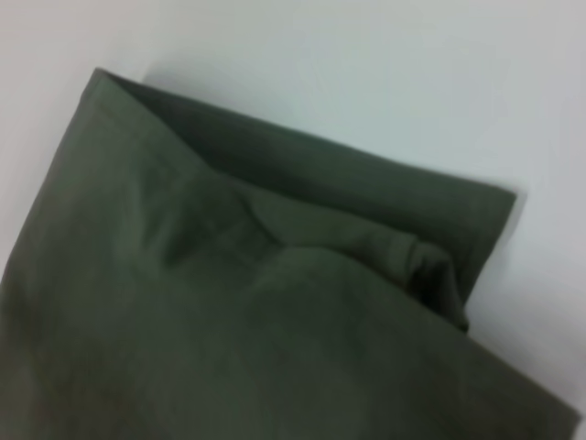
point (x=109, y=146) depth from viewpoint (meters) = 0.27
nearer item, point (x=189, y=45) vs point (x=402, y=271) = point (x=402, y=271)
spatial distance point (x=402, y=271) to point (x=235, y=313) (meters) = 0.07
closest to lens, point (x=235, y=313) or point (x=241, y=137) = point (x=235, y=313)
distance from camera to point (x=272, y=197) (meters) = 0.25
